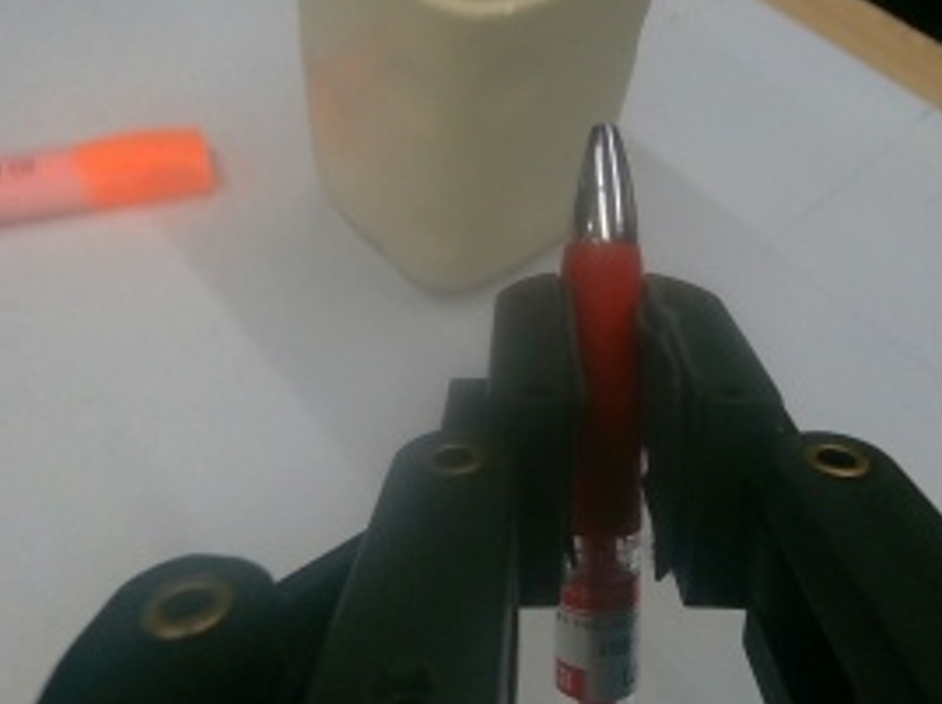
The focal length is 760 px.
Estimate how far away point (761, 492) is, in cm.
7.4
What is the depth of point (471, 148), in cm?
20.0
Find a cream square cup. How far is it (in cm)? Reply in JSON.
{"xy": [471, 68], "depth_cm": 18.0}
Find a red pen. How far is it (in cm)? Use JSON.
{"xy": [600, 359], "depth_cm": 10.1}
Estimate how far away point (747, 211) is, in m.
0.304
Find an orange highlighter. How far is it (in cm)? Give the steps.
Pixel: (8, 187)
Endpoints: (2, 154), (12, 224)
Size in pixels = √((12 - 2)² + (224 - 154)²) = 71 px
Actual size ≈ 2.3 cm
Depth = focal length × actual size / size in pixels = 760 × 2.3 / 71 = 24.6 cm
